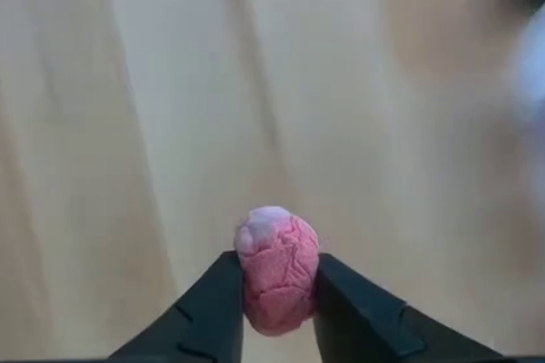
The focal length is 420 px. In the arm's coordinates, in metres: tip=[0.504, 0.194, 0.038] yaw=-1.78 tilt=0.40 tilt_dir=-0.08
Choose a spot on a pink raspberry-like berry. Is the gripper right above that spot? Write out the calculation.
Pink raspberry-like berry: at (276, 271)
Spot straight below the gripper: (287, 269)
Offset right in the image ≈ -0.003 m
Offset up in the image ≈ 0.001 m
Image right, in the arm's axes = (cos(yaw), sin(yaw)) = (cos(-1.78), sin(-1.78)) = (-0.208, -0.978)
Image up, in the arm's axes = (-sin(yaw), cos(yaw)) = (0.978, -0.208)
Move = offset right * image right + offset up * image up = -0.003 * (-0.208, -0.978) + 0.001 * (0.978, -0.208) = (0.002, 0.003) m
New position = tip + move = (0.504, 0.194) + (0.002, 0.003) = (0.506, 0.197) m
Distance to move = sqrt(0.002^2 + 0.003^2) = 0.004 m
Lined up (within 0.02 m)? 0.004 < 0.02, so yes
